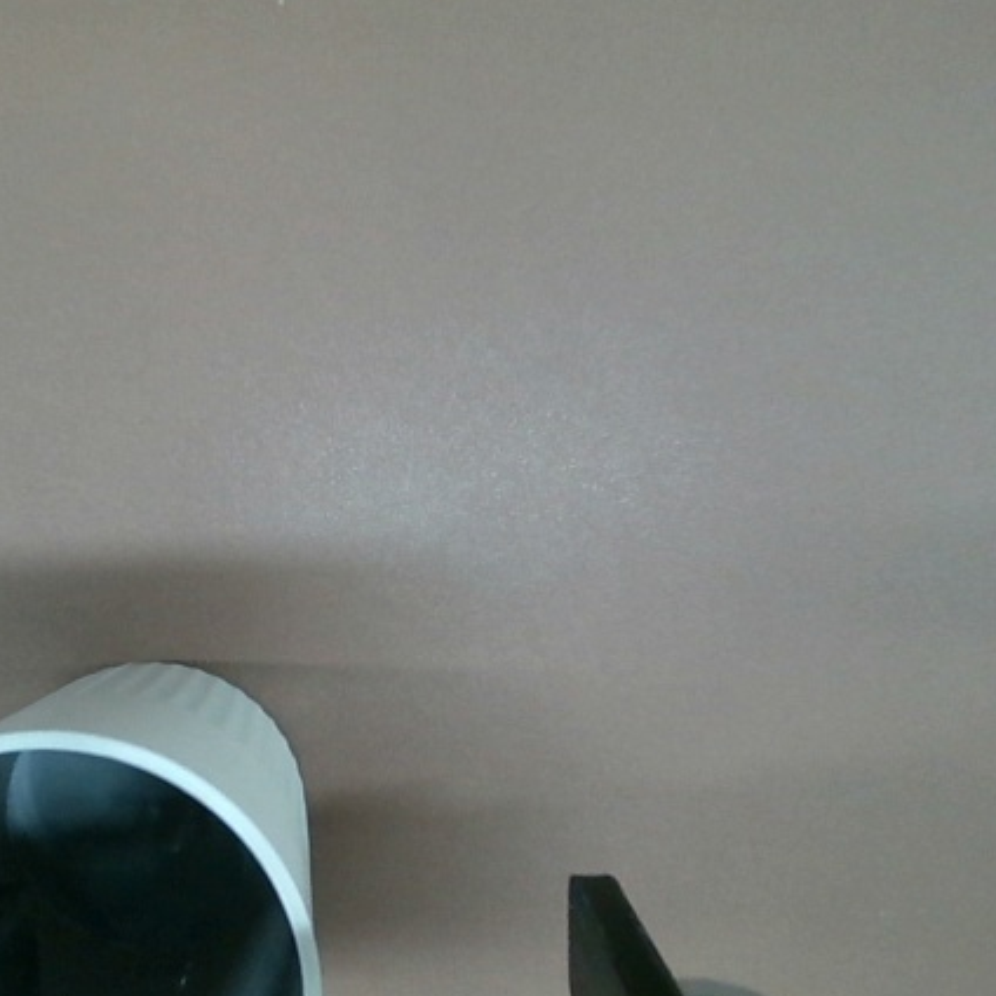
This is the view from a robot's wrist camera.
Measured at the fingertips, my distance to the cup at <196, 729> is 1.4 in.
